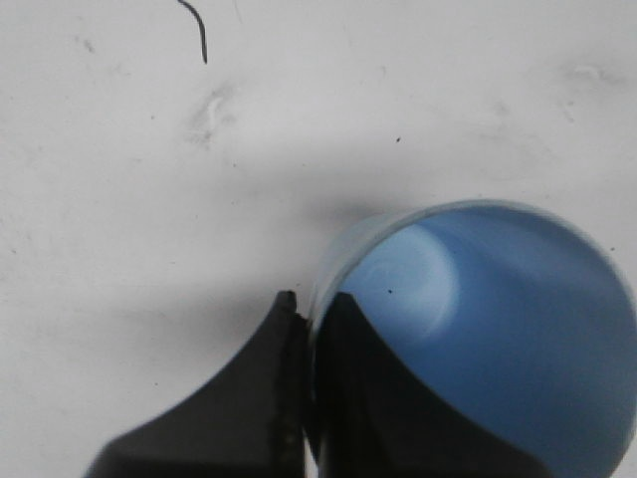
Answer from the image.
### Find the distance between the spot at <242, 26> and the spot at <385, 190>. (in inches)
Approximately 3.8 in.

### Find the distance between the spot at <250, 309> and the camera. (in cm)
21.9 cm or so.

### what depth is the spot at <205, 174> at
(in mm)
That's 219 mm.

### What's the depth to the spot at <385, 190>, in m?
I'd estimate 0.221 m.

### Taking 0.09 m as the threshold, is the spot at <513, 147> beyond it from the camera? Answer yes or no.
Yes.

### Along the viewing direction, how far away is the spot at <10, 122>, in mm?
The depth is 217 mm.

